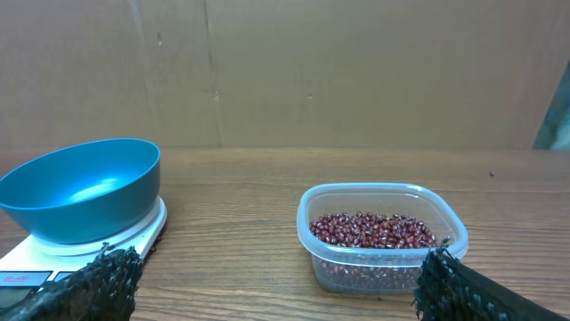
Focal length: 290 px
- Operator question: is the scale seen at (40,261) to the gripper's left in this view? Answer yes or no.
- Yes.
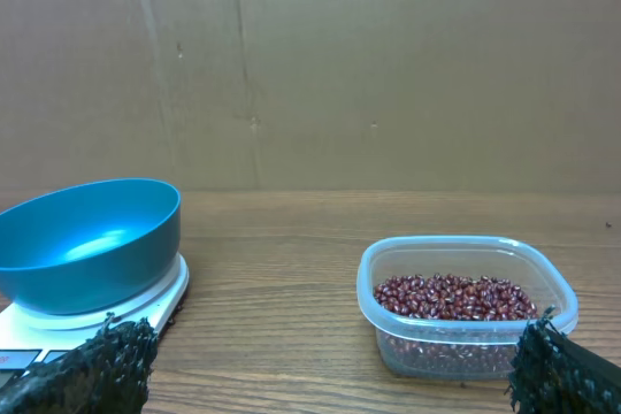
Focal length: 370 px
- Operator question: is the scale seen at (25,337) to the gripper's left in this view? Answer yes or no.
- Yes.
